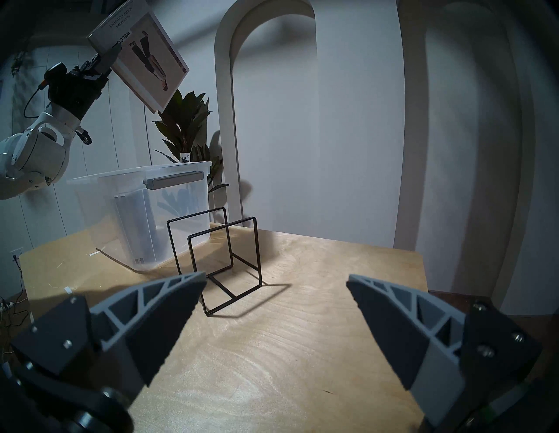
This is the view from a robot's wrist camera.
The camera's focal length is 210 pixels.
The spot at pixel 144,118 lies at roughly 2241 millimeters from the camera.
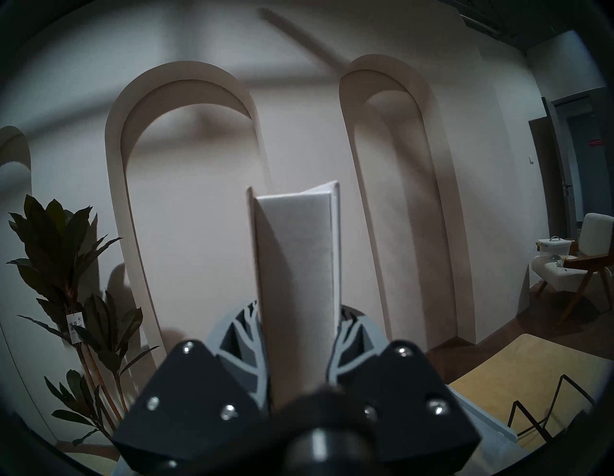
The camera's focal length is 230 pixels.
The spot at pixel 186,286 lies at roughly 1283 millimeters from the camera.
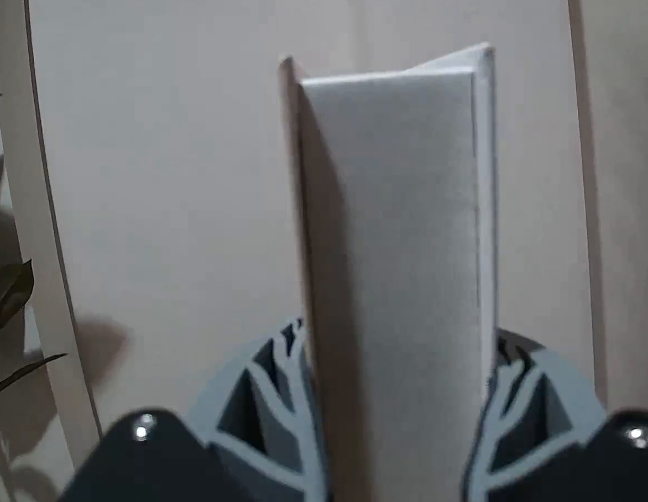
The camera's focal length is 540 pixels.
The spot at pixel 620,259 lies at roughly 1497 millimeters from the camera.
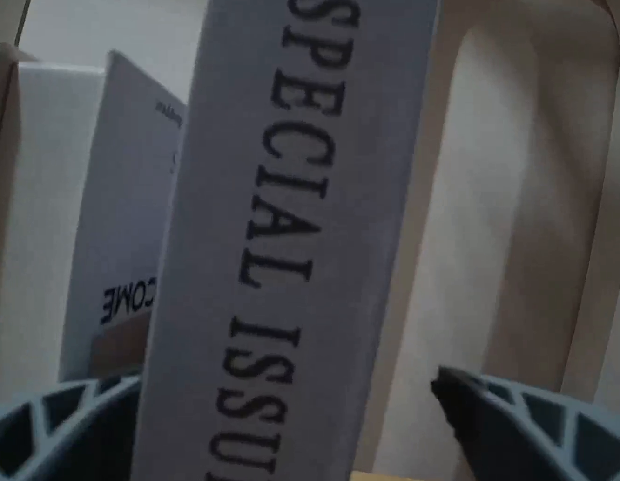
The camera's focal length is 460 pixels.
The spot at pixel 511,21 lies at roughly 1517 millimeters from the camera.
